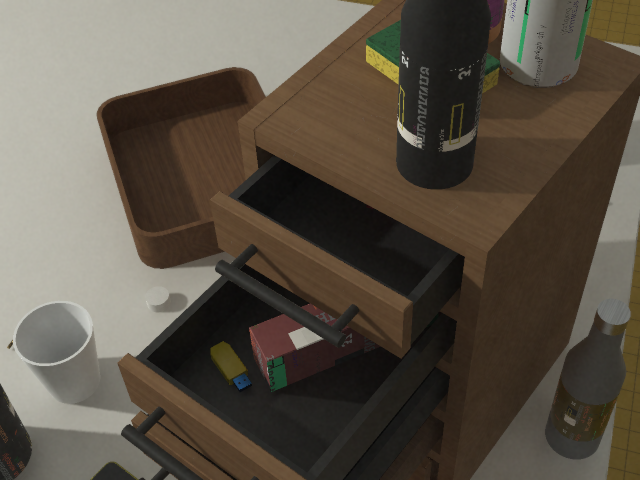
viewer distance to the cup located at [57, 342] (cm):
110
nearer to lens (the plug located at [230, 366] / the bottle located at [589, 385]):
plug
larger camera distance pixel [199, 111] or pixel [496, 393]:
pixel [199, 111]
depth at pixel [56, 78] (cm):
148
